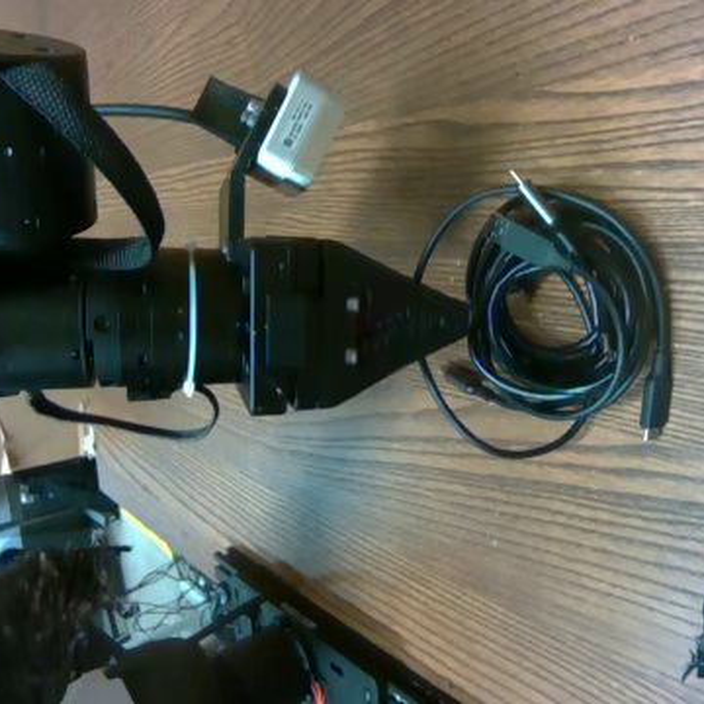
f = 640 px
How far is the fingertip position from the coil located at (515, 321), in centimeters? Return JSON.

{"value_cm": 25.0}

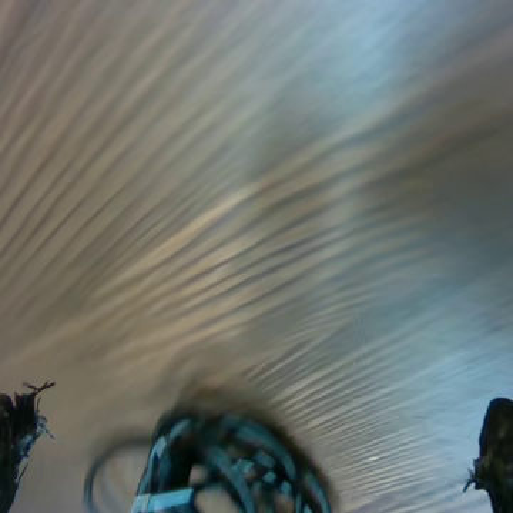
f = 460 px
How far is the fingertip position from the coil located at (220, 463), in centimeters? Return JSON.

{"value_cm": 15.2}

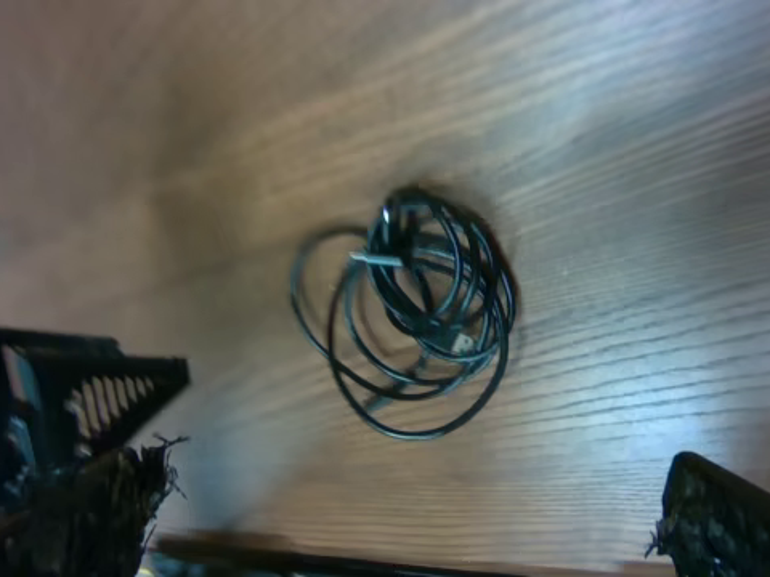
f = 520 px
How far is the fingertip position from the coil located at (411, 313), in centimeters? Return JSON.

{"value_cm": 21.0}

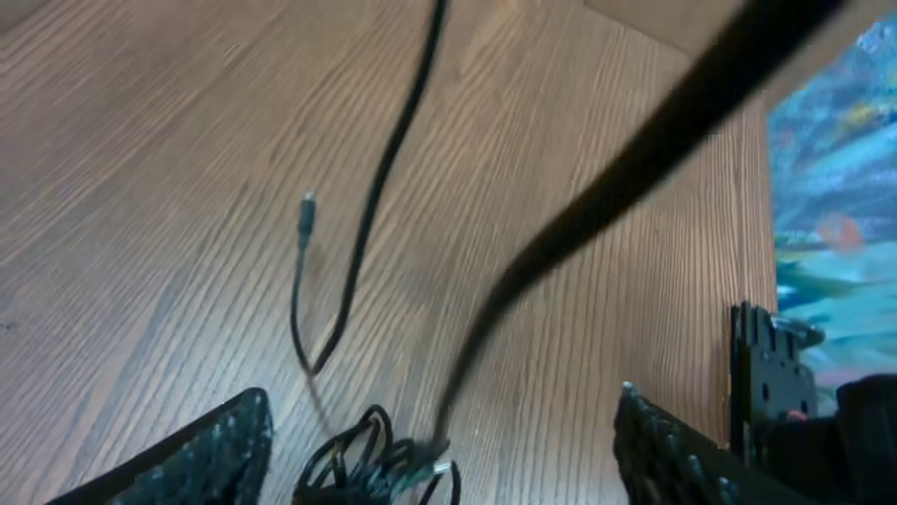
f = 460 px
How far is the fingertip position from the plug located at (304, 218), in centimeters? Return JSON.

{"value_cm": 33.3}

